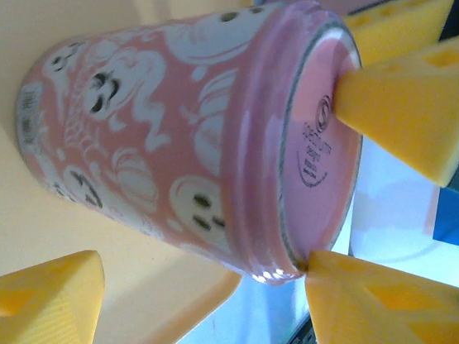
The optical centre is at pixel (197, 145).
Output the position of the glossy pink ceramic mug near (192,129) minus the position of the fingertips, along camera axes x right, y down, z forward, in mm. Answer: (-3, -39, -17)
